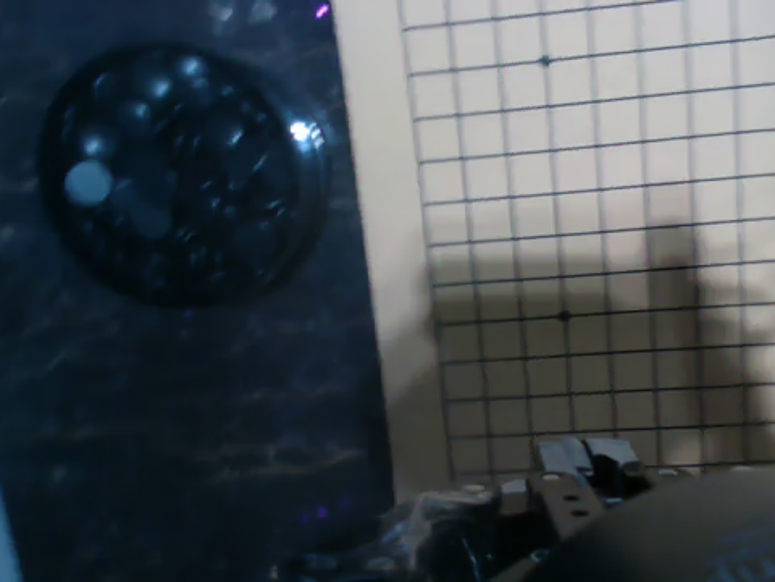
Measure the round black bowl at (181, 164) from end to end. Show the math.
Real size ≈ 13.5 cm
Opposite edges: (39, 175), (325, 175)
Size in pixels = 325 − 39 = 286 px
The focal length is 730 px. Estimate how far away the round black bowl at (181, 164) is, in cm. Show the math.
Distance = focal length × real size / size in pixels = 730 × 13.5 / 286 = 34.5 cm
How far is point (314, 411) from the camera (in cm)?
42.2
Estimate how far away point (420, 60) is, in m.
0.380
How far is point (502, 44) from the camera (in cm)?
37.6
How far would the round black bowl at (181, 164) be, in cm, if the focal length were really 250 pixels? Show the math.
Distance = focal length × real size / size in pixels = 250 × 13.5 / 286 = 11.8 cm
